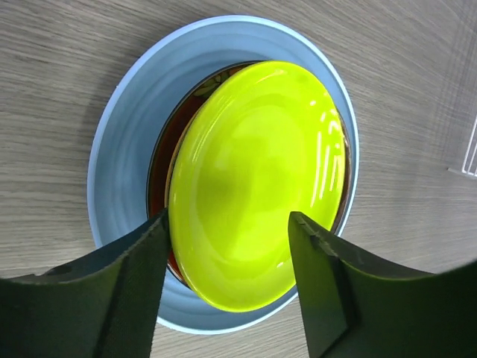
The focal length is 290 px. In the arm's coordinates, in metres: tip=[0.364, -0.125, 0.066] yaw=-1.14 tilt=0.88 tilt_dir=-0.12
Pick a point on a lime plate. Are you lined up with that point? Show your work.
Lime plate: pixel (257, 183)
Going straight down, the gripper lands at: (221, 211)
Gap right in the picture ~ 0.028 m
Gap up in the picture ~ 0.013 m
Picture right, in the arm's axes = (cos(yaw), sin(yaw)) = (cos(-1.14), sin(-1.14)) = (0.418, -0.909)
Picture up, in the arm's axes = (-sin(yaw), cos(yaw)) = (0.909, 0.418)
Move = gap right * picture right + gap up * picture up = 0.028 * (0.418, -0.909) + 0.013 * (0.909, 0.418) = (0.024, -0.020) m
Goal = tip + move = (0.364, -0.125) + (0.024, -0.020) = (0.388, -0.145) m
Distance to move = sqrt(0.024**2 + (-0.020)**2) = 0.031 m
Lined up (within 0.02 m)? 0.031 >= 0.02, so no
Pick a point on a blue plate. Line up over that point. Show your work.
Blue plate: pixel (123, 149)
Going straight down, the gripper lands at: (221, 211)
Gap right in the picture ~ -0.044 m
Gap up in the picture ~ 0.033 m
Picture right, in the arm's axes = (cos(yaw), sin(yaw)) = (cos(-1.14), sin(-1.14)) = (0.418, -0.909)
Picture up, in the arm's axes = (-sin(yaw), cos(yaw)) = (0.909, 0.418)
Move = gap right * picture right + gap up * picture up = -0.044 * (0.418, -0.909) + 0.033 * (0.909, 0.418) = (0.012, 0.054) m
Goal = tip + move = (0.364, -0.125) + (0.012, 0.054) = (0.376, -0.071) m
Distance to move = sqrt(0.012**2 + 0.054**2) = 0.055 m
Already lined up (within 0.02 m)? 0.055 >= 0.02, so no
